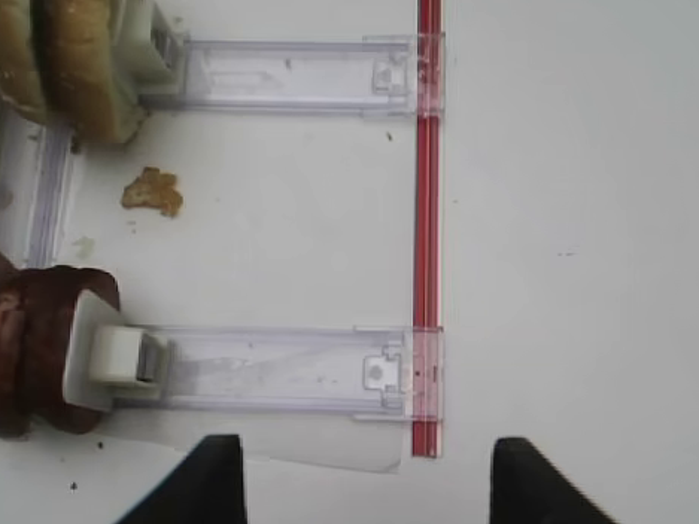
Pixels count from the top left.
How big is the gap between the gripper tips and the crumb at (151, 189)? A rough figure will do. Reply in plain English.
Something like 23 cm.
